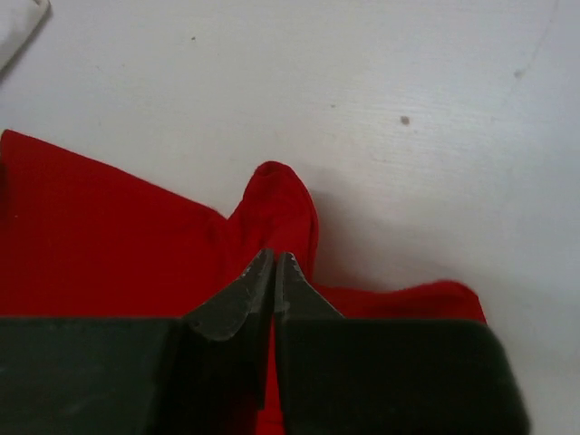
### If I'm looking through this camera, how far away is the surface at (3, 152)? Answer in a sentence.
The distance from the camera to the surface at (3, 152) is 17.5 inches.

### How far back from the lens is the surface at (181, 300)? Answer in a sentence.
The camera sees the surface at (181, 300) at a depth of 13.2 inches.

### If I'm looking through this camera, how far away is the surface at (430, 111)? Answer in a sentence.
The depth of the surface at (430, 111) is 9.7 inches.

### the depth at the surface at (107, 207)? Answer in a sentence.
The scene depth at the surface at (107, 207) is 14.7 inches.

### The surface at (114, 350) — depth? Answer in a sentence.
The surface at (114, 350) sits 1.3 inches from the camera.

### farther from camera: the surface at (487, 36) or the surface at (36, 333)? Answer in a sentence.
Seen from the camera, of the surface at (487, 36) and the surface at (36, 333) the further one is the surface at (487, 36).

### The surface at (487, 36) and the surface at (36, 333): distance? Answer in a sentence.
From the surface at (487, 36) to the surface at (36, 333) it is 11.2 inches.

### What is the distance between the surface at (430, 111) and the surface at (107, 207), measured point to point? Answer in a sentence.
The 3D distance between the surface at (430, 111) and the surface at (107, 207) comes to 12.7 inches.

